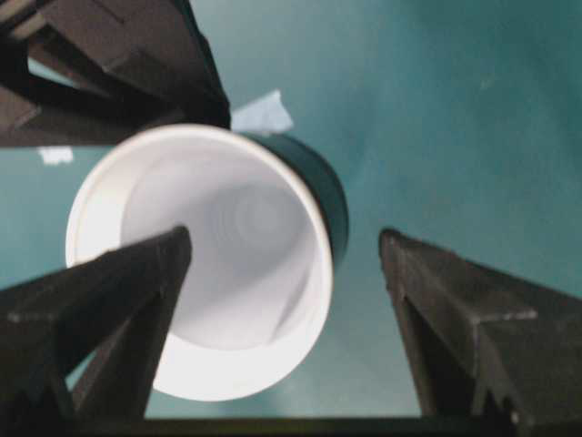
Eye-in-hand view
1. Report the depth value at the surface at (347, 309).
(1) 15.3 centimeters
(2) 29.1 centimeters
(2)
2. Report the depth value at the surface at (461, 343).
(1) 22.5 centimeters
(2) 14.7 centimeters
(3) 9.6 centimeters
(3)
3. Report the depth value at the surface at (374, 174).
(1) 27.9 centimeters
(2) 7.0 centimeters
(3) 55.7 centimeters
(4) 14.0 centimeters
(1)
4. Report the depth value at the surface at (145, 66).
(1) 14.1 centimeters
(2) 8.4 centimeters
(1)
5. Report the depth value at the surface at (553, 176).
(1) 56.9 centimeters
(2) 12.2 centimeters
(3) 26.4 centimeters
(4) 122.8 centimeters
(3)
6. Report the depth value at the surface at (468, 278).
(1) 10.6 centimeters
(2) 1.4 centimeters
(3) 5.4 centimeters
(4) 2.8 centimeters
(1)
